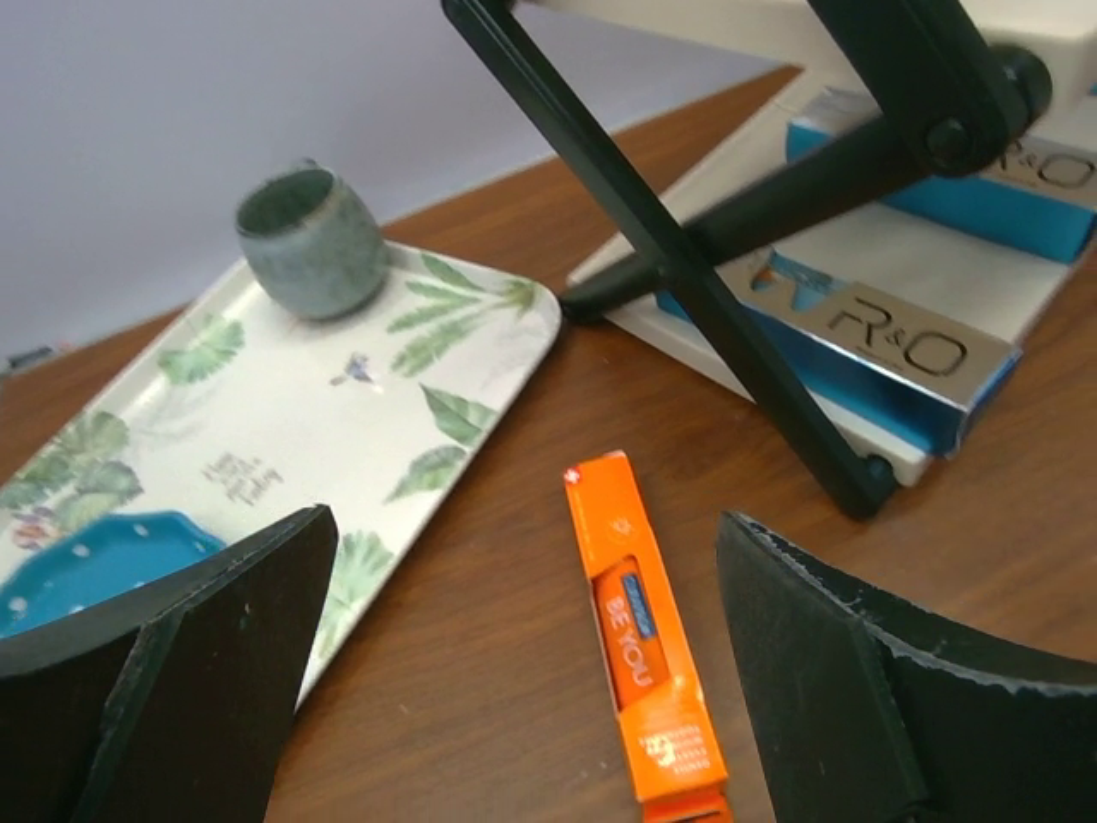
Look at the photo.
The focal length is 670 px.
The leaf-patterned tray at (257,412) and the blue plate at (127,549) sit about 11.8 cm from each other.
